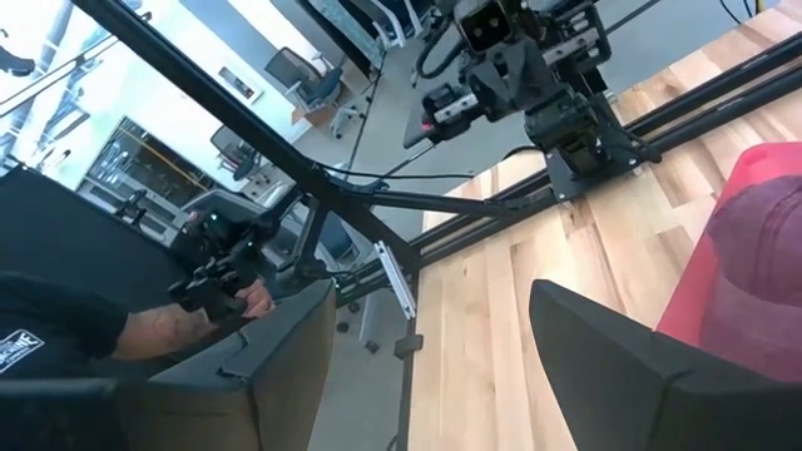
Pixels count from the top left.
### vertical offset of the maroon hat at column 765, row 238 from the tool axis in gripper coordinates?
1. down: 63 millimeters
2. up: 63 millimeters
1.

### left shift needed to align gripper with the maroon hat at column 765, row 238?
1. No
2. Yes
1.

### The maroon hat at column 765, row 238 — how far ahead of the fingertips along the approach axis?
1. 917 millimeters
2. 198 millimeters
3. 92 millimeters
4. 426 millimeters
2.

